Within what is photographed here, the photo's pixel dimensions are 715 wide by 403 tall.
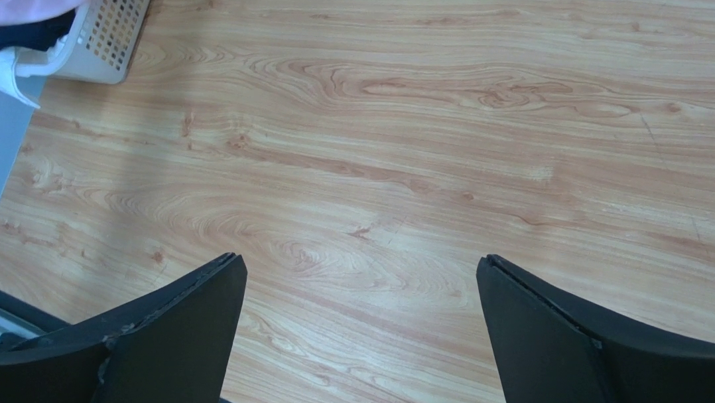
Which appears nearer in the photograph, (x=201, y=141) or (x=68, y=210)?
(x=201, y=141)

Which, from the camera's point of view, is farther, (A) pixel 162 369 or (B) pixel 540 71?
(B) pixel 540 71

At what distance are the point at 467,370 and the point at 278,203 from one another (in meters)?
0.256

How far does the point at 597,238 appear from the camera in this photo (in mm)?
353

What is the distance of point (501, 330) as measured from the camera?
0.121 meters

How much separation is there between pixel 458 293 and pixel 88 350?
34.8cm

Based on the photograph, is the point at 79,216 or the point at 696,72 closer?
the point at 696,72

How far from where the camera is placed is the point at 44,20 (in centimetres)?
52.6

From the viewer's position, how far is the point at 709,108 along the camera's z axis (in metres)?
0.346

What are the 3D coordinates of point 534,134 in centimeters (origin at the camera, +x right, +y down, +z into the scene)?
(16.2, -6.1, 39.2)

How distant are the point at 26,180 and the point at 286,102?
448 millimetres

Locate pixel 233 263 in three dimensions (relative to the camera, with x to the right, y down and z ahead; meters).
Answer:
(-0.040, 0.020, 0.137)

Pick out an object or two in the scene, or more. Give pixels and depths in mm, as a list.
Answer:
- basket (111, 34): 566 mm

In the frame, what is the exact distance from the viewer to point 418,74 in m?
0.449

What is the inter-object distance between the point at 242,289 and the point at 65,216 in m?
0.579

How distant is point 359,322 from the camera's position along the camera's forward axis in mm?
410

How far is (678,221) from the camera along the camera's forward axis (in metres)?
0.335

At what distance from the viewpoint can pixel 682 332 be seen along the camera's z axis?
0.317 metres
